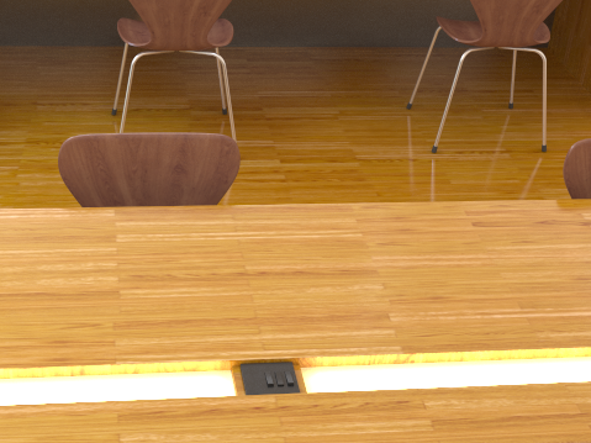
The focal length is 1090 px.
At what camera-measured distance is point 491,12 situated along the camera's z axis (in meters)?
3.70

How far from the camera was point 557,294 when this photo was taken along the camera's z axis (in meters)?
2.09

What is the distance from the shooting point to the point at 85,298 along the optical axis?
196 centimetres

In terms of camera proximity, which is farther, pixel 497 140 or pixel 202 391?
pixel 497 140

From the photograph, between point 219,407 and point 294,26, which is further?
point 294,26

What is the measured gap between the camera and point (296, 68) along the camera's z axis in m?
4.48

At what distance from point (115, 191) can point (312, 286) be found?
0.56 metres

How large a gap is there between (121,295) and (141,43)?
1726 millimetres

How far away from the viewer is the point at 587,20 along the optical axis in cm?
450

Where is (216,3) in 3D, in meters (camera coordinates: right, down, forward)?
(-0.25, -0.69, 3.47)

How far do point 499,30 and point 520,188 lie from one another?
0.54 m

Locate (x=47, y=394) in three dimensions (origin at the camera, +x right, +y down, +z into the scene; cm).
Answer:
(-40, 28, 176)

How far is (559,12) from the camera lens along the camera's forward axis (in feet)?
15.6

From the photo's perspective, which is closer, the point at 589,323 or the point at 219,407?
the point at 219,407

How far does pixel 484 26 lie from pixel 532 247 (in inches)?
65.6

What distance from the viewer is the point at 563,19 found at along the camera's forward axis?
4.73m

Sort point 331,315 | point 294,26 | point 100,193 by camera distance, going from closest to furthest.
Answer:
point 331,315 < point 100,193 < point 294,26

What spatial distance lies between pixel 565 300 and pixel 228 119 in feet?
7.07

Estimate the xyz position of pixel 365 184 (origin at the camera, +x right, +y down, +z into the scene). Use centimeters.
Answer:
(23, -12, 368)

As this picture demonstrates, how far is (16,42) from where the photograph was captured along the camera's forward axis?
4459mm

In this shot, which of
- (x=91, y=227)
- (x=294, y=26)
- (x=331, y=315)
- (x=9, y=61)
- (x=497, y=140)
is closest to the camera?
(x=331, y=315)

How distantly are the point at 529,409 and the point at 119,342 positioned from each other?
27.3 inches

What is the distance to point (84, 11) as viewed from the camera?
4.44 m
